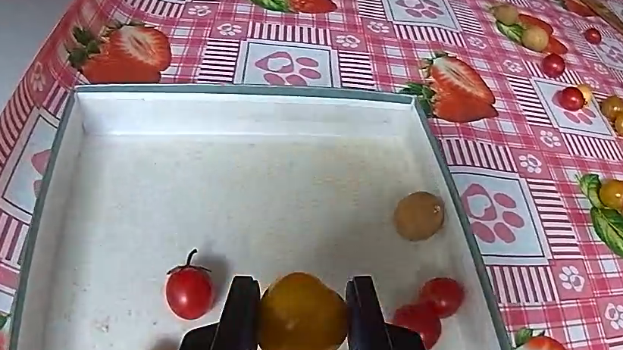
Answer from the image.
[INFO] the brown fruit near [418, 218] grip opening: 2.7 cm
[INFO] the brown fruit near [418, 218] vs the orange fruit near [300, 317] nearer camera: The orange fruit
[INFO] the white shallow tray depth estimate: 26.3 cm
